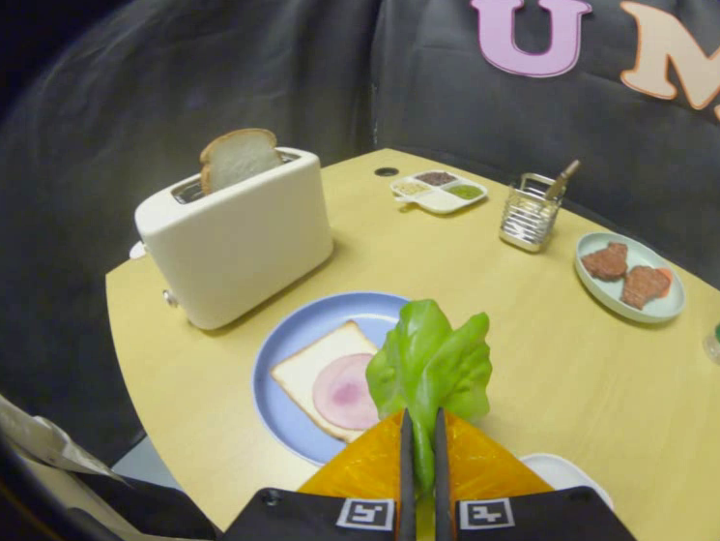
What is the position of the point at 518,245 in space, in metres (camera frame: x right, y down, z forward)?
(0.236, -0.047, 0.434)

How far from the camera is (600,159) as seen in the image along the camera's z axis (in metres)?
0.49

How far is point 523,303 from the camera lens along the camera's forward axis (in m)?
0.36

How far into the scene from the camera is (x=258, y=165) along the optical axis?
12.84 inches

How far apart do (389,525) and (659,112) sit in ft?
2.44

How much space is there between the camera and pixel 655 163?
0.39m

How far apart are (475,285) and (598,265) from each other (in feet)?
0.65

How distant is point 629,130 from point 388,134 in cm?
66.8

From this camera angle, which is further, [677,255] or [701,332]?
[677,255]

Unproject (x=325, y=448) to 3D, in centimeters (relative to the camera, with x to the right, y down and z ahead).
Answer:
(-3.8, 16.9, 22.9)

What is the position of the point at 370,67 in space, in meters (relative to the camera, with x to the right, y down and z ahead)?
(-0.014, -0.678, 0.745)

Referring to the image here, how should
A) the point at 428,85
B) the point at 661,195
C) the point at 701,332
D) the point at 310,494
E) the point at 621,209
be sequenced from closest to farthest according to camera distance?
the point at 310,494 → the point at 701,332 → the point at 661,195 → the point at 621,209 → the point at 428,85

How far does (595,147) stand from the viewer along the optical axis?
0.49m

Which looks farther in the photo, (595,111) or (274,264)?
(595,111)

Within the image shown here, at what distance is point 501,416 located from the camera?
0.808 feet

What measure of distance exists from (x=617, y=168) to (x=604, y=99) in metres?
0.18

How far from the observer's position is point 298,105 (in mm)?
695

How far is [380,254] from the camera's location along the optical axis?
0.45 metres

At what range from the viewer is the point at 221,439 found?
251 mm

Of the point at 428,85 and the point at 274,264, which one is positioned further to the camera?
the point at 428,85

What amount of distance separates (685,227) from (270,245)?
764mm

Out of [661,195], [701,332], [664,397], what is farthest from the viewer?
[661,195]

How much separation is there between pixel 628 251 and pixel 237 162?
60.1 centimetres
